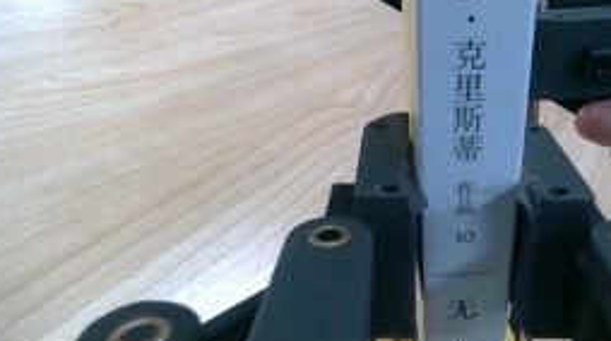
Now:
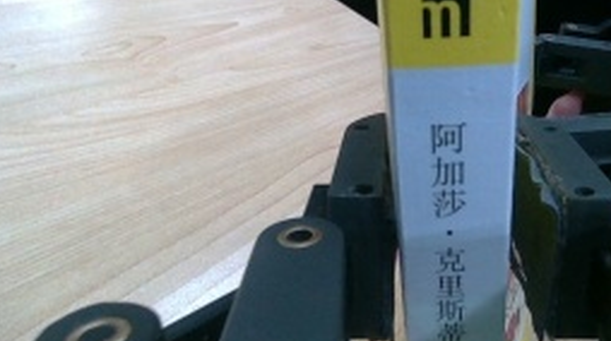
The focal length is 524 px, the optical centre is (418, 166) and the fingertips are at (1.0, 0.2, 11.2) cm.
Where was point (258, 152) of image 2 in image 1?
[249, 114]
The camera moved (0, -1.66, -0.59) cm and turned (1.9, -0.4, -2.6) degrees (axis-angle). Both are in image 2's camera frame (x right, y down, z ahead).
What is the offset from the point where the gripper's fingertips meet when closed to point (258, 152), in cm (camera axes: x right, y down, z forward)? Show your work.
Same point in image 1: (249, 114)
Lens distortion: small
Without the rotation = (249, 114) rotated by (-1.9, 0.4, 2.6) degrees = (256, 124)
Parallax in y = 124 - 152 = -28 px
Pixels from centre = 124 - 166 = -42 px
Depth = (focal length · move down - pixels from centre · move ahead) / parallax = (524 · (-1.66) - (-42) · (-0.59)) / (-28) = (-869.84 - 24.78) / (-28) = -894.62 / (-28) = 32.0 cm
Right of the camera = (x - centre x) · depth / focal length = (258 - 418) · 32.0 / 524 = -9.8 cm
Down from the camera = (y - centre y) · depth / focal length = (152 - 166) · 32.0 / 524 = -0.9 cm
Offset = (right, down, depth) - fingertips = (-9.8, -0.9, 32.0) - (1.0, 0.2, 11.2) = (-10.8, -1.1, 20.8) cm
Between the fingers? no
